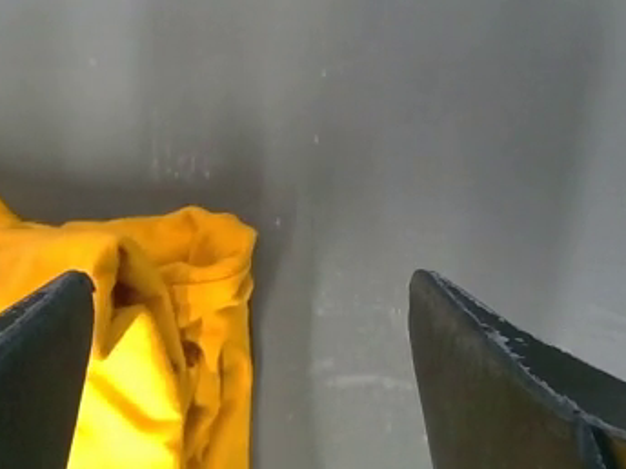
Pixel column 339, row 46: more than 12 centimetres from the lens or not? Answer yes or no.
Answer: yes
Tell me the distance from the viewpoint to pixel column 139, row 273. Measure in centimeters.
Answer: 17.8
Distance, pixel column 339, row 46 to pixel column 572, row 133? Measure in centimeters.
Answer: 6.6
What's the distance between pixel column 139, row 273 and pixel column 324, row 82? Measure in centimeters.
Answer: 7.4
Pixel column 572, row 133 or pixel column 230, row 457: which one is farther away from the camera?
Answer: pixel column 230, row 457
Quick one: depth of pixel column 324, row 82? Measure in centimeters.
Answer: 20.1
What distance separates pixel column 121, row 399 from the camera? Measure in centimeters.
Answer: 19.1
